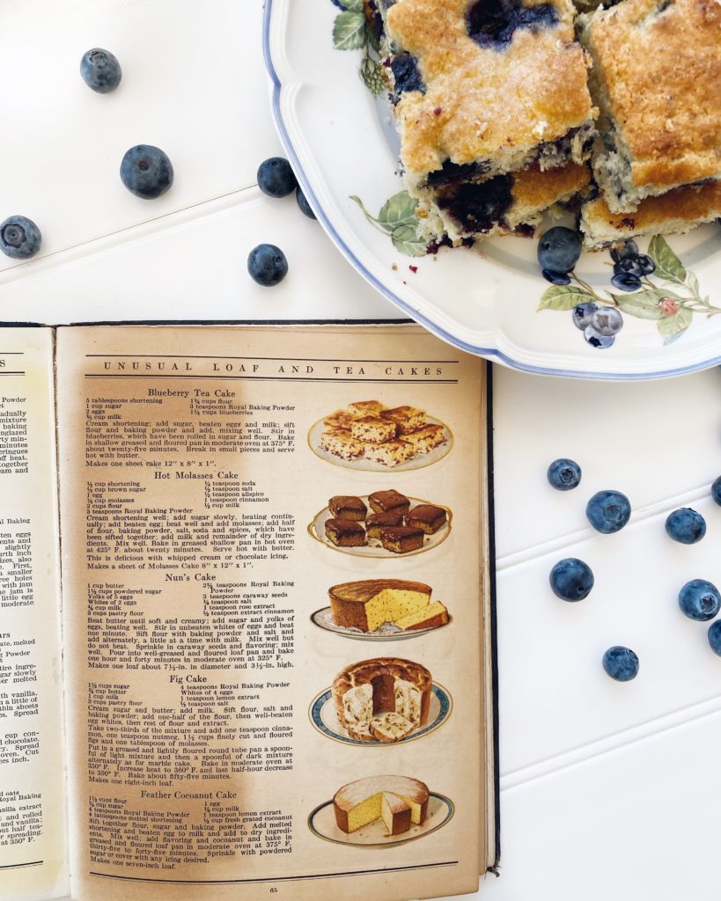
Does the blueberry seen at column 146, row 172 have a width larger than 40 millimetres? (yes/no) No
